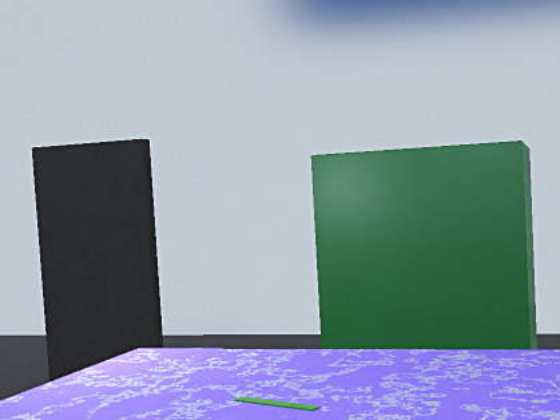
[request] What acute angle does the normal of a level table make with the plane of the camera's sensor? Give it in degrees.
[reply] 1
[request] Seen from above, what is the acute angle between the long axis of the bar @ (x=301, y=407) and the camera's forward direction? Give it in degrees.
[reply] 52
